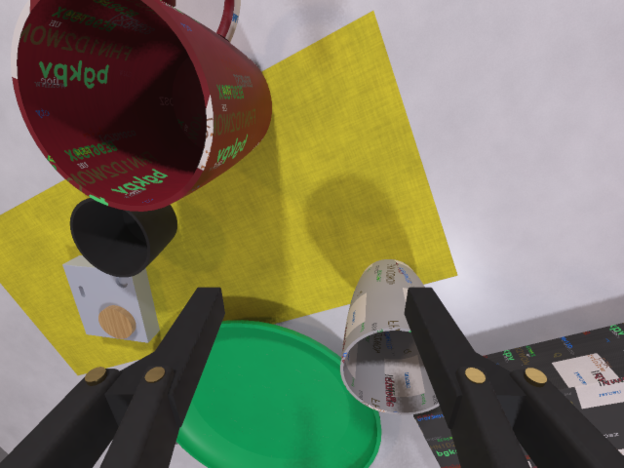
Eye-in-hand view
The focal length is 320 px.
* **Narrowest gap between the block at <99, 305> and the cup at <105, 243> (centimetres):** 1.9 cm
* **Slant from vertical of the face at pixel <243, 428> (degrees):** 90 deg
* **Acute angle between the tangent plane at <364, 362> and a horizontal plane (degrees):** 88 deg
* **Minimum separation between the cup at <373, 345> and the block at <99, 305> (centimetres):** 21.4 cm
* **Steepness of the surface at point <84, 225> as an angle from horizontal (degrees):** 84 deg
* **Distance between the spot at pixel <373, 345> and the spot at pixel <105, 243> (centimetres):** 25.2 cm
